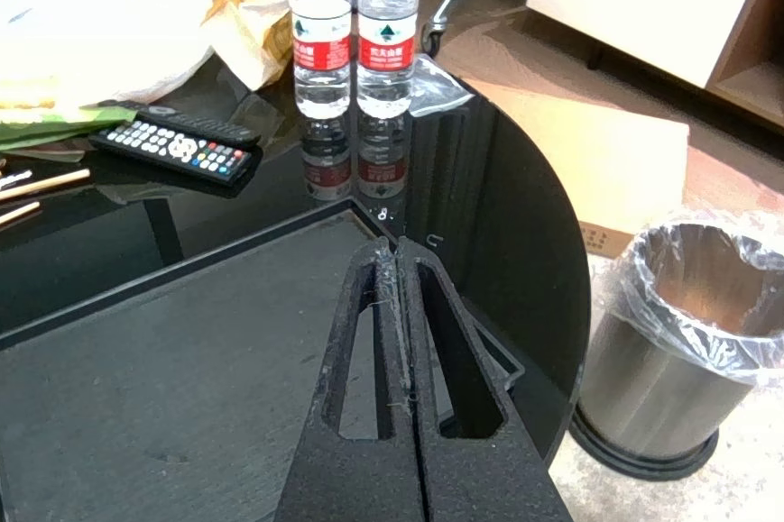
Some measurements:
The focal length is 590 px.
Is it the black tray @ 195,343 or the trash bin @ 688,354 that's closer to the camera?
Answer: the black tray
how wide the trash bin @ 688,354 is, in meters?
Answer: 0.202 m
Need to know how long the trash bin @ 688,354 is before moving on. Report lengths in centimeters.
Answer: 35.9 cm
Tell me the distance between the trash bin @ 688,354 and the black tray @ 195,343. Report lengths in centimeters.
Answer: 50.7 cm
